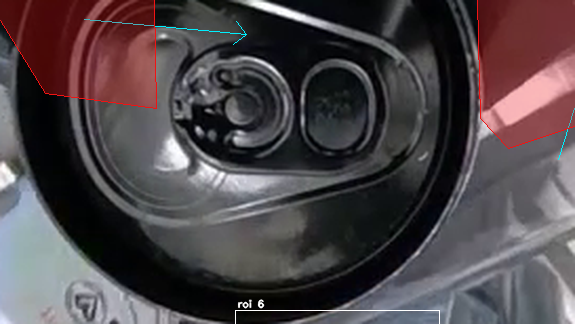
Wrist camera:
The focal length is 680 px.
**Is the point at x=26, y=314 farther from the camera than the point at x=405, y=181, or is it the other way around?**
the point at x=26, y=314

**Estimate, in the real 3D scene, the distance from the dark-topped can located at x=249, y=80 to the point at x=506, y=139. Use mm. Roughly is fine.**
roughly 177 mm

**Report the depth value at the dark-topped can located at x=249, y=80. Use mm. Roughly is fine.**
roughly 84 mm

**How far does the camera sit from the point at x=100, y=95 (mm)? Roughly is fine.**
roughly 87 mm

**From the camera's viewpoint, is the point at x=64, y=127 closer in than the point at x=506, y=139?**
yes

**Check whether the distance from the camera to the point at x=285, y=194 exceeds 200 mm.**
no

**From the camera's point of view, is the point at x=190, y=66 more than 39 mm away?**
yes

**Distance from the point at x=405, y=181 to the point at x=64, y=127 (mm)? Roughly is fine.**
roughly 43 mm

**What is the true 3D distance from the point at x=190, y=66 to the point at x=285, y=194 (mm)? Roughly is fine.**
roughly 19 mm

